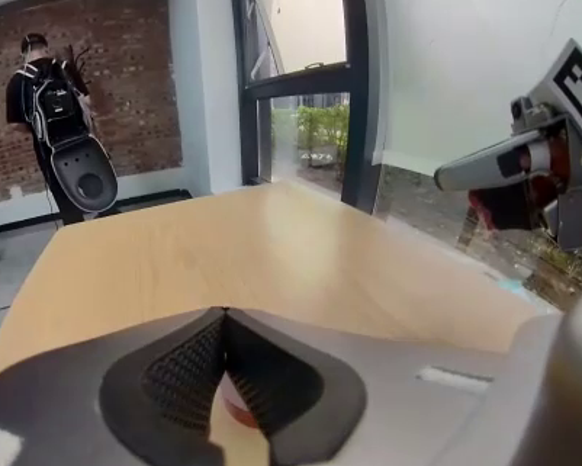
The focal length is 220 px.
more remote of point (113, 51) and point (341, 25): Point (113, 51).
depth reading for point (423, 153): 68.9 centimeters.
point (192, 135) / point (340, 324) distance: 183.0 centimeters.
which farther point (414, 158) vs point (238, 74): Point (238, 74).
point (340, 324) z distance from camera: 23.7 centimeters.
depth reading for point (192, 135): 157.6 centimeters.
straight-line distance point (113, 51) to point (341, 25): 218.7 centimeters.
